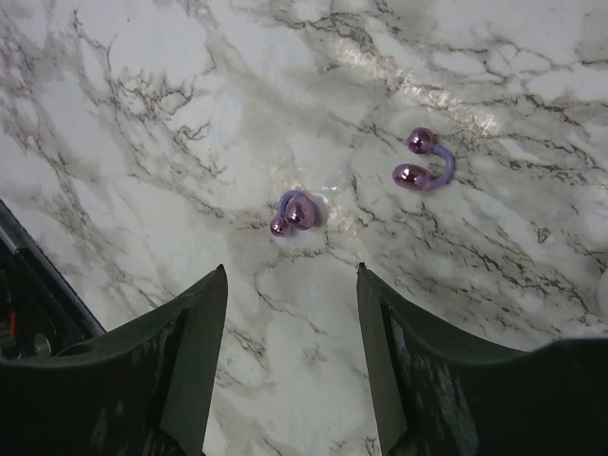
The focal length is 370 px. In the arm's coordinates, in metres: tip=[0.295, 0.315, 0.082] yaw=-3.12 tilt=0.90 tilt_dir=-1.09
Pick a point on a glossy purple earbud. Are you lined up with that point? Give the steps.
Glossy purple earbud: pixel (296, 213)
Where the gripper would land, going straight down: (354, 255)
Offset right in the image ≈ -0.027 m
Offset up in the image ≈ 0.025 m
Image right, in the arm's axes = (cos(yaw), sin(yaw)) = (cos(-3.12), sin(-3.12)) = (-1.000, -0.022)
Image up, in the arm's axes = (-sin(yaw), cos(yaw)) = (0.022, -1.000)
Move = offset right · image right + offset up · image up = -0.027 · (-1.000, -0.022) + 0.025 · (0.022, -1.000) = (0.028, -0.024) m
New position = tip + move = (0.295, 0.315) + (0.028, -0.024) = (0.323, 0.291) m
Distance to move = √(0.028² + (-0.024)²) = 0.037 m
Lined up (within 0.02 m)? 0.037 ≥ 0.02, so no
